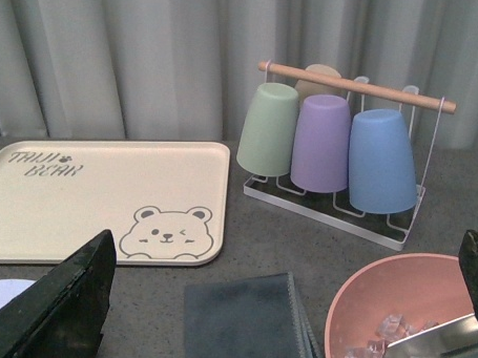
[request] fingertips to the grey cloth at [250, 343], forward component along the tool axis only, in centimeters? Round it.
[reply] Still 17 cm.
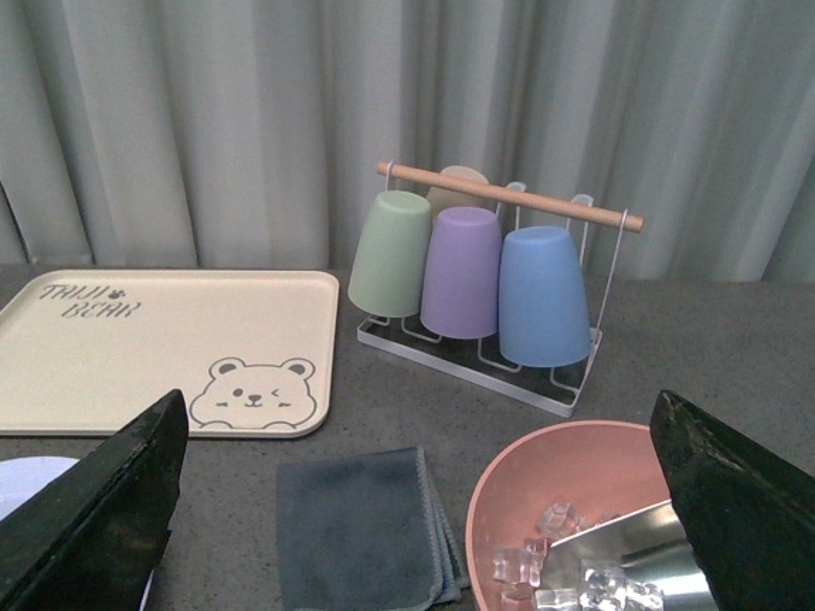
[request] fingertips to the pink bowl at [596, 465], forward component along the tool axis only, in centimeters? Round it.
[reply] Still 19 cm.
